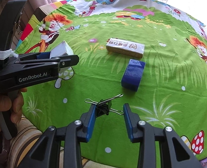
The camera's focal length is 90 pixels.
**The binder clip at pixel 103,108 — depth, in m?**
approx. 0.116 m

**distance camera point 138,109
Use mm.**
approx. 132 mm

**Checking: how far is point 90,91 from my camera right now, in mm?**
approx. 159 mm

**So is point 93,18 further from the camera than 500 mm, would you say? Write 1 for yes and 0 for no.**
0

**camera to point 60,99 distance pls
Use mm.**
approx. 160 mm

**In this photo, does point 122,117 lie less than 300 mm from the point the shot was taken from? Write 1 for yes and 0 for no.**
1

